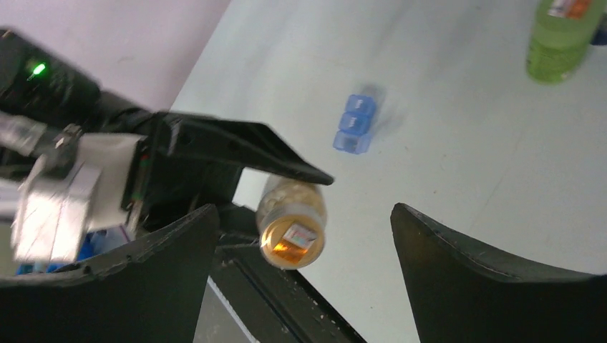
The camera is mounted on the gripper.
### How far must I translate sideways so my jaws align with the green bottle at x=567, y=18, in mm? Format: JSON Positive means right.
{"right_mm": 230}

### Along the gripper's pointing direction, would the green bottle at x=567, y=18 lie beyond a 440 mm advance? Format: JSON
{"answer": false}

